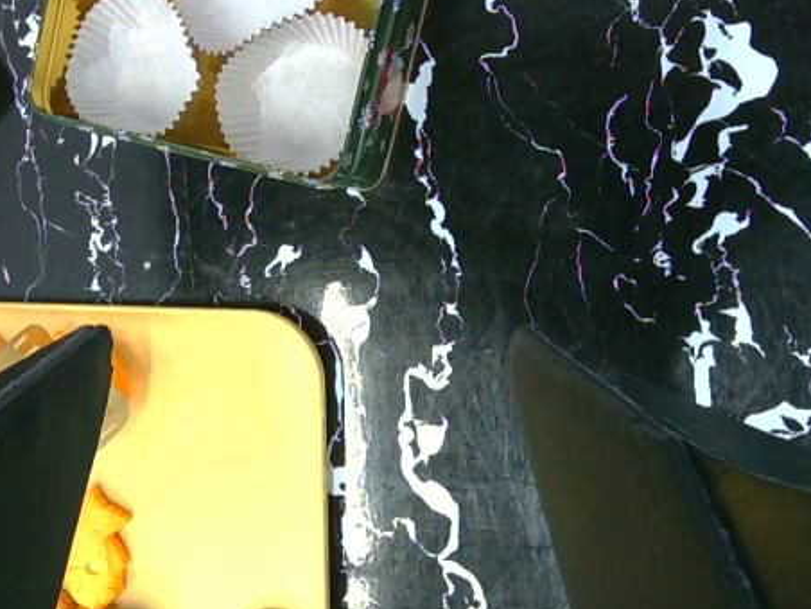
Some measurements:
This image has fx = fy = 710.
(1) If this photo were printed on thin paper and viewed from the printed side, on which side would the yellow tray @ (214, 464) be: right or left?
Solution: left
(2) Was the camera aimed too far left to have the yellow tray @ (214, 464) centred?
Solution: no
